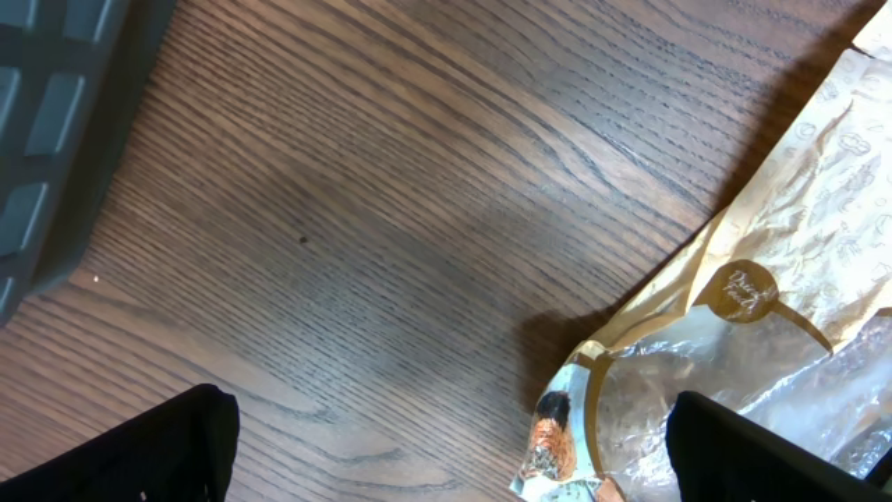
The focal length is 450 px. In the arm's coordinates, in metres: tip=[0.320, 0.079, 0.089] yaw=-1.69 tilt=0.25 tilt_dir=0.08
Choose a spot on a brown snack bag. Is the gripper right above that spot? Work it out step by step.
Brown snack bag: at (750, 328)
Spot straight below the gripper: (458, 283)
Error right in the picture ≈ 0.106 m
Error up in the picture ≈ -0.006 m
Picture right, in the arm's axes = (cos(yaw), sin(yaw)) = (cos(-1.69), sin(-1.69)) = (-0.119, -0.993)
Picture up, in the arm's axes = (-sin(yaw), cos(yaw)) = (0.993, -0.119)
Move = error right × picture right + error up × picture up = 0.106 × (-0.119, -0.993) + (-0.006) × (0.993, -0.119) = (-0.019, -0.105) m
New position = tip + move = (0.320, 0.079) + (-0.019, -0.105) = (0.301, -0.026) m
Distance to move = √((-0.019)² + (-0.105)²) = 0.107 m
Lined up (within 0.02 m)? 0.107 ≥ 0.02, so no
